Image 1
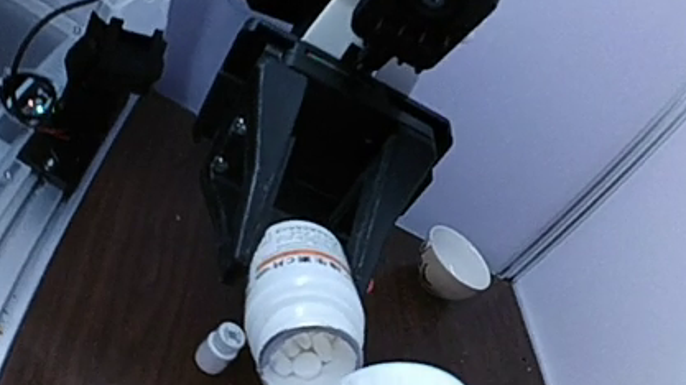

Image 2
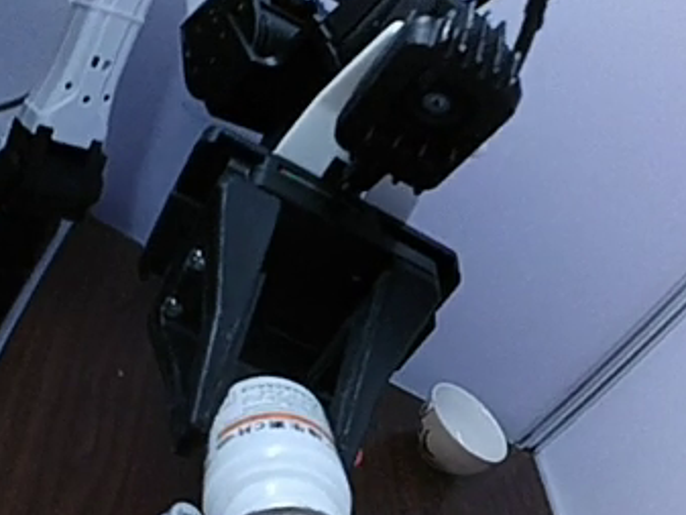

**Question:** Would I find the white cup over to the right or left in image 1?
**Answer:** Right

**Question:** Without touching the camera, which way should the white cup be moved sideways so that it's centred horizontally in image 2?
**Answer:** Left

